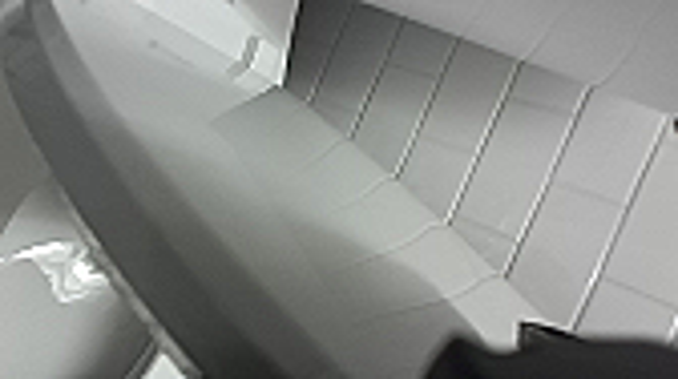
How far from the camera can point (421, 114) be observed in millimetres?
520
